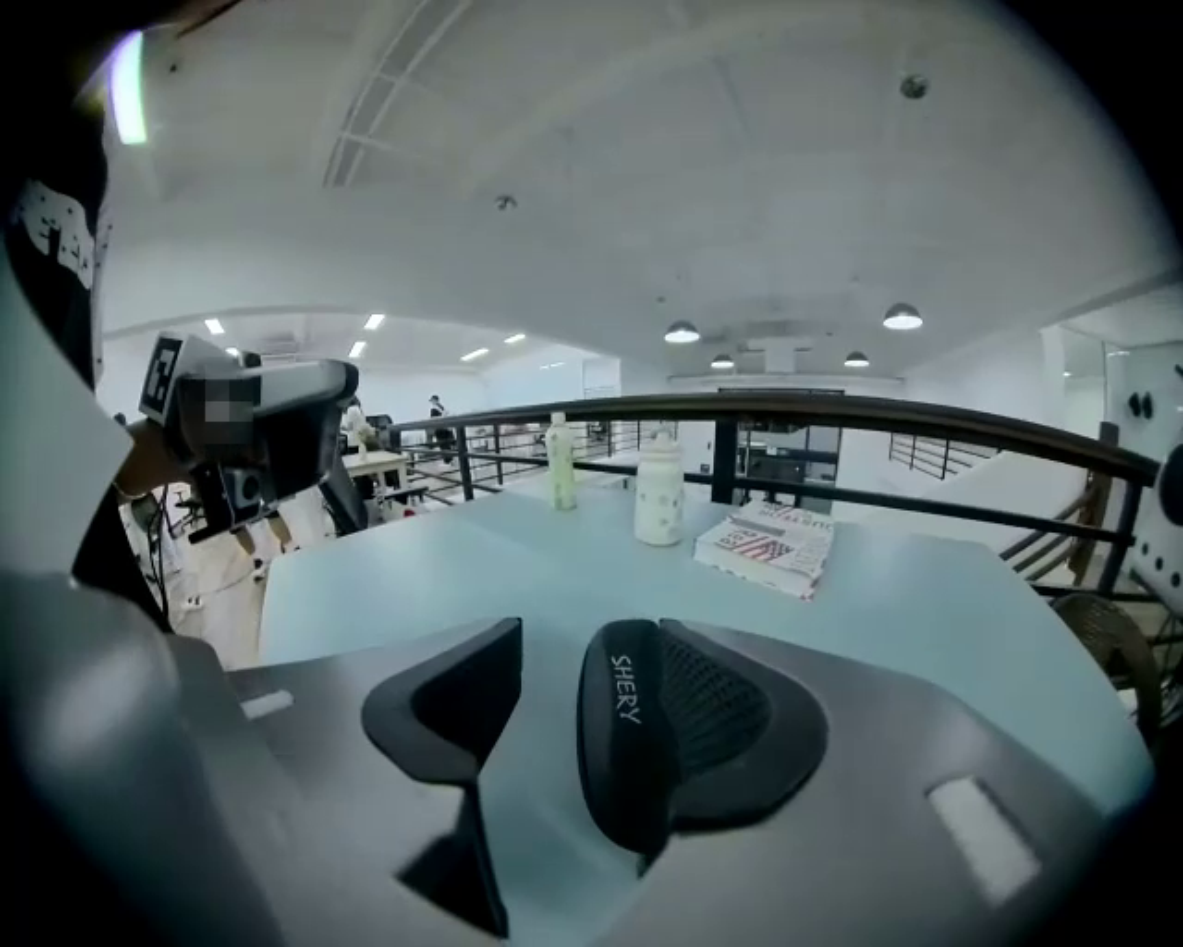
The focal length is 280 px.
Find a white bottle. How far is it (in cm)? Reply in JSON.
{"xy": [658, 489], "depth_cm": 42.5}
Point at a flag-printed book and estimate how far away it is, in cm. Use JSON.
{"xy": [766, 542], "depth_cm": 35.5}
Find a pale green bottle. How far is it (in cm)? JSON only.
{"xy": [561, 463], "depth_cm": 62.5}
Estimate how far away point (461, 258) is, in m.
2.54
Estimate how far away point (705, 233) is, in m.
2.94
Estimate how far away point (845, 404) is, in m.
0.49
